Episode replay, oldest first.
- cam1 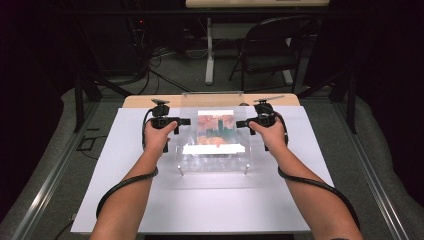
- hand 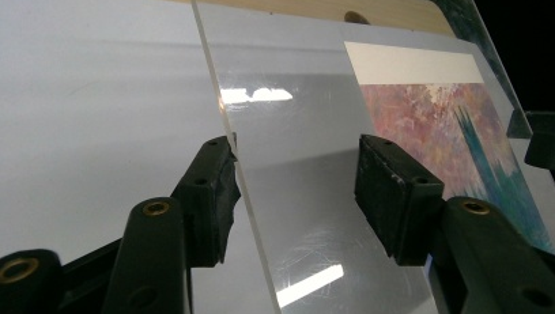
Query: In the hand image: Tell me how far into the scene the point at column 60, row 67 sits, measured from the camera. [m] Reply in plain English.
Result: From the lens, the point at column 60, row 67 is about 0.151 m away.
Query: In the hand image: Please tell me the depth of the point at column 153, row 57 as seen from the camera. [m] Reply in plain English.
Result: Looking through the camera, the point at column 153, row 57 is about 0.180 m away.
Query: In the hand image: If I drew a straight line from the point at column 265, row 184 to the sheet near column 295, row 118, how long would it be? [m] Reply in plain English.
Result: In the real scene, the point at column 265, row 184 and the sheet near column 295, row 118 are separated by 0.060 m, point to point.
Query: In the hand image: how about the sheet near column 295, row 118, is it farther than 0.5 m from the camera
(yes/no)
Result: No.
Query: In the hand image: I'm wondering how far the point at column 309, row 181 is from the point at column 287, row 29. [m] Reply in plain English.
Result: The Euclidean distance from the point at column 287, row 29 to the point at column 309, row 181 measures 0.138 m.
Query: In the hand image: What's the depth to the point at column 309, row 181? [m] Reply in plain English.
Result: The point at column 309, row 181 lies at roughly 0.206 m from the camera.
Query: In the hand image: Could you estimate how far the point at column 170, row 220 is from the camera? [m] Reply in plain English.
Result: The point at column 170, row 220 sits 0.067 m from the camera.
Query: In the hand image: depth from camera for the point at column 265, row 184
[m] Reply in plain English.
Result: Relative to the camera, the point at column 265, row 184 sits at a depth of 0.188 m.
